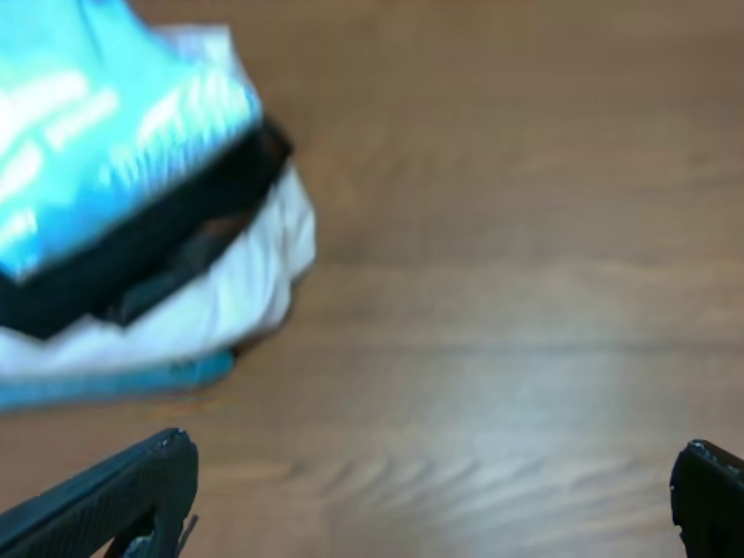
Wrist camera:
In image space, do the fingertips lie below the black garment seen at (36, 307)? yes
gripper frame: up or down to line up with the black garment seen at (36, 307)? down
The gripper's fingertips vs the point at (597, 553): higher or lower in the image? higher
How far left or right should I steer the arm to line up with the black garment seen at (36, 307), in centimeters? left 24.2 cm
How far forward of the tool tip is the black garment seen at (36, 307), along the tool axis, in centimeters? roughly 19.1 cm
